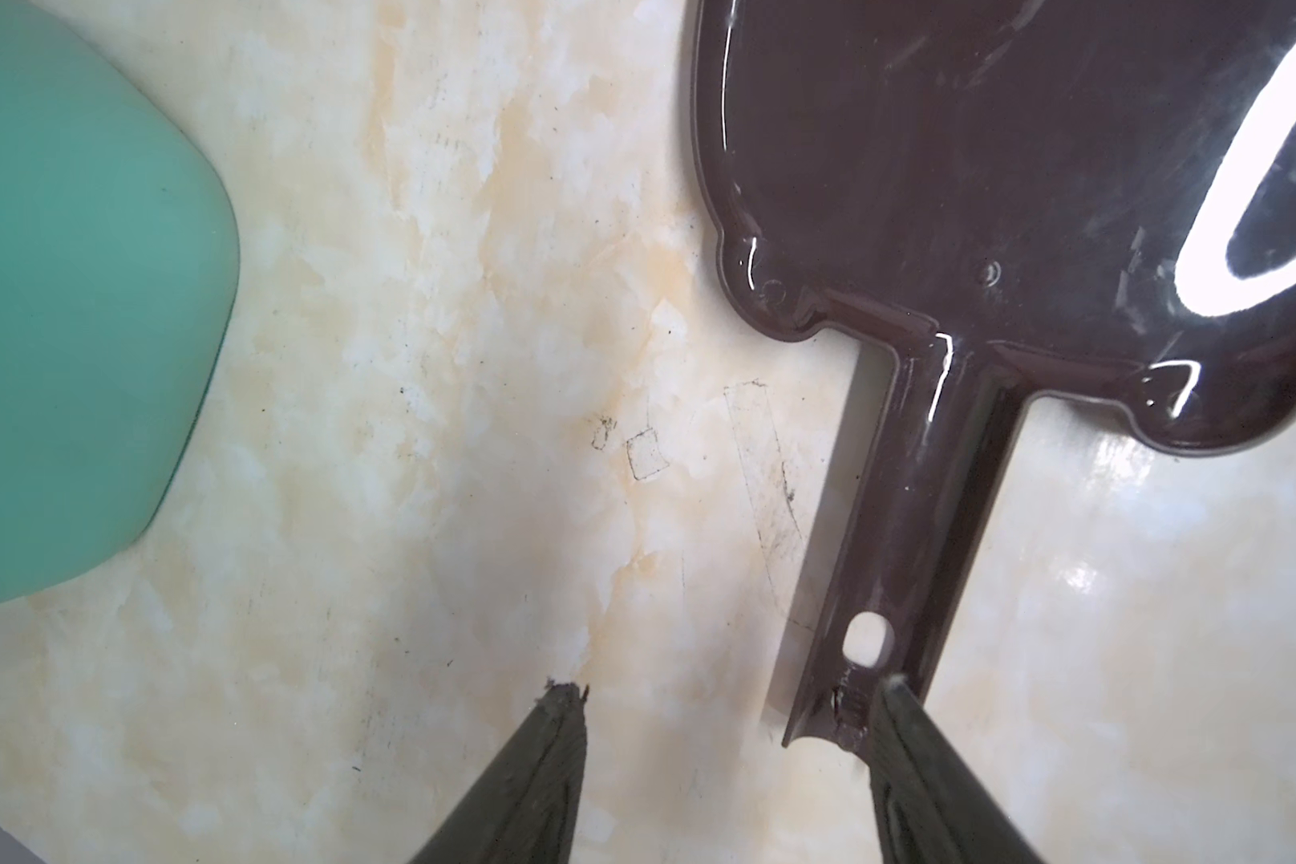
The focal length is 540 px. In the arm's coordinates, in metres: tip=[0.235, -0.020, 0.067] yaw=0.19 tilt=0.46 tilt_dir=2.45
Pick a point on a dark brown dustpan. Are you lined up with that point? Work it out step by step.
Dark brown dustpan: pixel (1067, 160)
Spot straight below the gripper: (778, 577)
Offset right in the image ≈ 0.066 m
Offset up in the image ≈ 0.101 m
Image right, in the arm's axes = (cos(yaw), sin(yaw)) = (cos(0.19), sin(0.19)) = (0.982, 0.189)
Image up, in the arm's axes = (-sin(yaw), cos(yaw)) = (-0.189, 0.982)
Move = offset right × image right + offset up × image up = 0.066 × (0.982, 0.189) + 0.101 × (-0.189, 0.982) = (0.046, 0.112) m
Target = tip + move = (0.235, -0.020) + (0.046, 0.112) = (0.281, 0.092) m
Length of the move = √(0.046² + 0.112²) = 0.121 m
Lined up (within 0.02 m)? 0.121 ≥ 0.02, so no
